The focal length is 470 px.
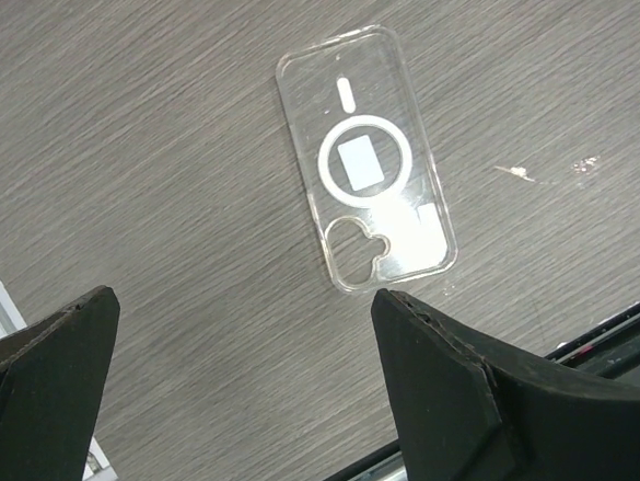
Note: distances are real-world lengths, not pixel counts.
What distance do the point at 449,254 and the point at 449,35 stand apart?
0.13 meters

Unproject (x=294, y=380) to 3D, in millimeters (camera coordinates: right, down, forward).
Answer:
(-17, 88, 297)

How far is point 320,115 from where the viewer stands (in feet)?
0.96

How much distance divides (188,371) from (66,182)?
150 millimetres

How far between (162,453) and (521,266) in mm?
254

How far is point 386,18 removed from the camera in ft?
0.96

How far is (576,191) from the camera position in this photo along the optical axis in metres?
0.29

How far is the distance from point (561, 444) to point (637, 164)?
27.7cm

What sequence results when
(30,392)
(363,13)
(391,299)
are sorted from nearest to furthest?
1. (30,392)
2. (391,299)
3. (363,13)

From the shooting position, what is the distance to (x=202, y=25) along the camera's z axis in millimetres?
294

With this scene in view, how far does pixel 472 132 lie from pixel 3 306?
325 millimetres

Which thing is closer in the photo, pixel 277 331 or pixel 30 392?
pixel 30 392

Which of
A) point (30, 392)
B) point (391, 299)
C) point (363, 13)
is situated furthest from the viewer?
point (363, 13)

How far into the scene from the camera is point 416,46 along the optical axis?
291 millimetres

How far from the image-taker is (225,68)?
29.4 centimetres

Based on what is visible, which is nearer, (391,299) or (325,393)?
(391,299)

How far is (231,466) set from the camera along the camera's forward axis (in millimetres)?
300

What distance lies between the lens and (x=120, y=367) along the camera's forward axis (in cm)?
30.0

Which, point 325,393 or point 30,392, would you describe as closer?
point 30,392

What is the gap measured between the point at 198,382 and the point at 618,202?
0.27 meters

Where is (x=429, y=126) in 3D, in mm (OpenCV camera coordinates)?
(64, -68, 292)

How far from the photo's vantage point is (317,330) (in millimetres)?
296

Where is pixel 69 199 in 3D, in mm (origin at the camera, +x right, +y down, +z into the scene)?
(-168, -27, 298)
